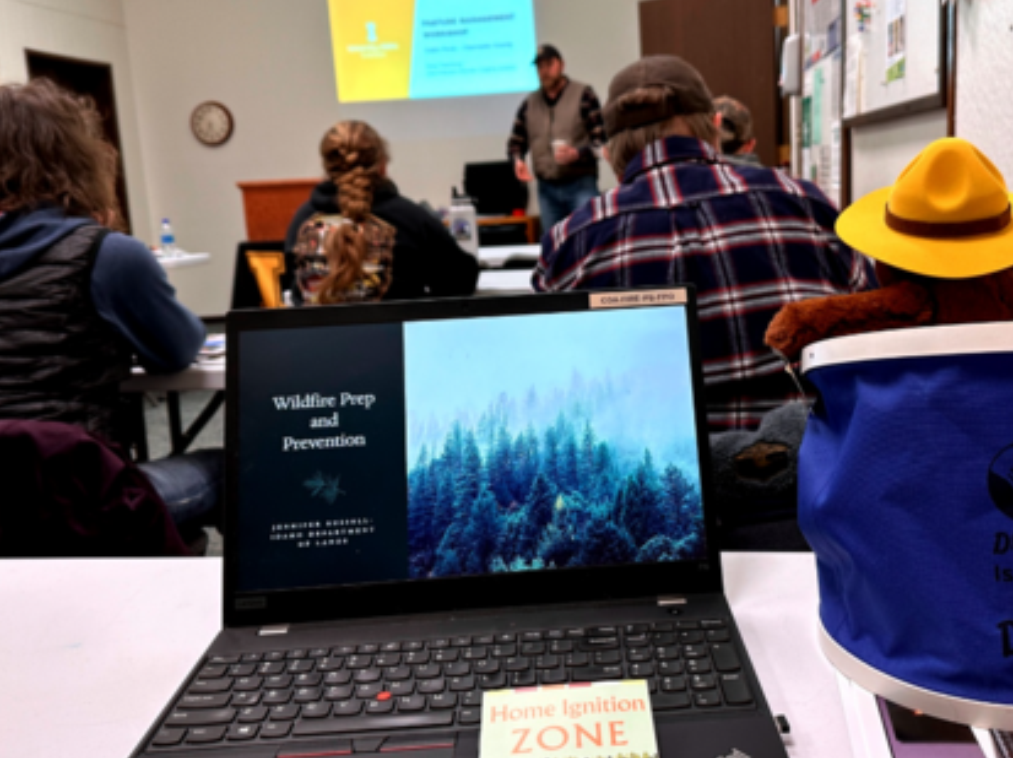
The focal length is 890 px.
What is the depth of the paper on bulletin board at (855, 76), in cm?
238.9
